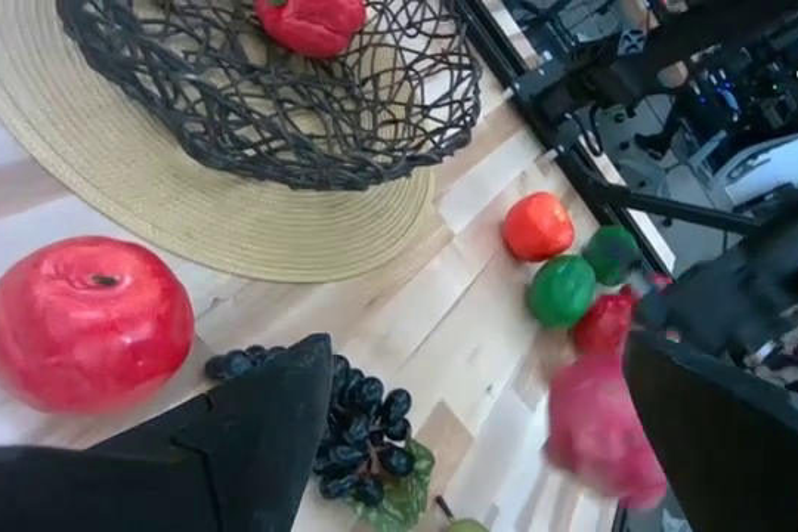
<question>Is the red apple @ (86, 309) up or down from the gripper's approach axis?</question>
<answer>Shift down.</answer>
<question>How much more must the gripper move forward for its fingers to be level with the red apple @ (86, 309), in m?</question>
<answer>Approximately 0.081 metres.</answer>
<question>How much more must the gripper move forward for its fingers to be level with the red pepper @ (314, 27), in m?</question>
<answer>Approximately 0.333 metres.</answer>
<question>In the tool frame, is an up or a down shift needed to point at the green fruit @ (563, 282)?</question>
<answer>It's down.</answer>
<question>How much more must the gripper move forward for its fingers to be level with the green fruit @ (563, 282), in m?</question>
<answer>Approximately 0.365 metres.</answer>
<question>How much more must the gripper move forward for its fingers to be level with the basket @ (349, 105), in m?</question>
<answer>Approximately 0.389 metres.</answer>
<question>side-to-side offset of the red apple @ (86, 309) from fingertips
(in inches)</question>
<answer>For the red apple @ (86, 309): 6.1 inches left.</answer>
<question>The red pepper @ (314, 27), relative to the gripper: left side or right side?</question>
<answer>Should be left.</answer>
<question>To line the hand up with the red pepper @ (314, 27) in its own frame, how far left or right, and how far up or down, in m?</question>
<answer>Move 0.109 metres left and 0.110 metres up.</answer>
